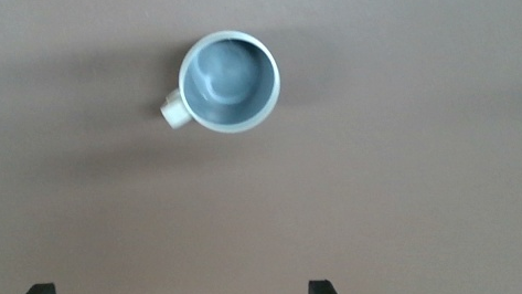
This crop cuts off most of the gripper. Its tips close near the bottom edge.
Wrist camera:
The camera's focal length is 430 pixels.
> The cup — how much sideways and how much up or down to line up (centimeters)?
3.0 cm to the right / 8.1 cm up
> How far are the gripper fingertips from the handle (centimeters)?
approx. 23.4 cm
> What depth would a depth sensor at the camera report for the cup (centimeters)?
approx. 44.7 cm
